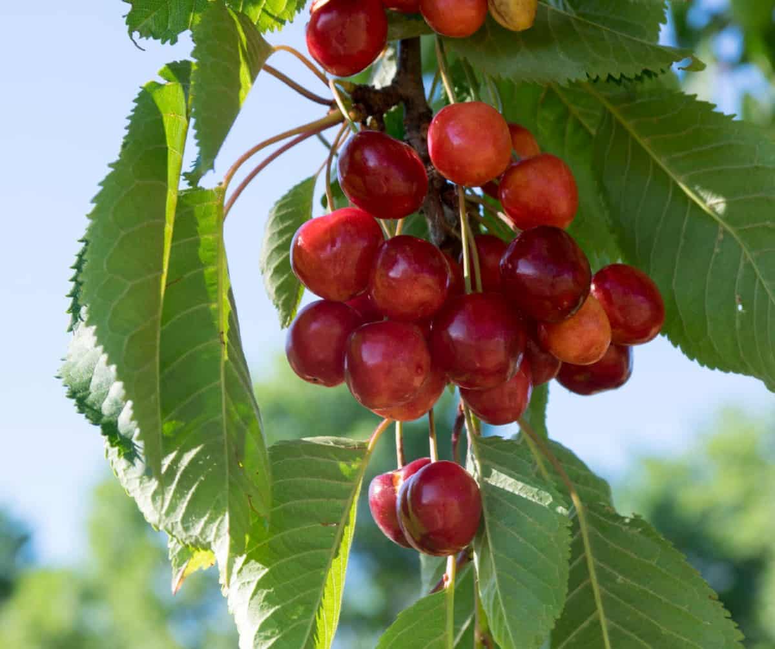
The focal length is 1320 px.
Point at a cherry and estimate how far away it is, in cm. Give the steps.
Position in the image: (439, 509)
Edge pixels: (434, 555), (445, 460)
Size in pixels = √((445 - 434)² + (555 - 460)²) = 96 px
True size ≈ 2.4 cm
Depth = focal length × true size / size in pixels = 1320 × 2.4 / 96 = 33.0 cm
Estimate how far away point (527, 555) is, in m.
0.320
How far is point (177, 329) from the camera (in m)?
0.307
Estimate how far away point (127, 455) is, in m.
0.303
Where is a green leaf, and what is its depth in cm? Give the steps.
Position in the image: (136, 255)
Edge pixels: (148, 465), (152, 81)
Size in pixels = √((152 - 148)² + (465 - 81)²) = 384 px
True size ≈ 8.8 cm
Depth = focal length × true size / size in pixels = 1320 × 8.8 / 384 = 30.3 cm
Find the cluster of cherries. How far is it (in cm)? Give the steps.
Position in the image: (447, 325)
Edge pixels: (422, 551), (484, 104)
Size in pixels = √((484 - 422)² + (551 - 104)²) = 451 px
True size ≈ 11.2 cm
Depth = focal length × true size / size in pixels = 1320 × 11.2 / 451 = 32.8 cm
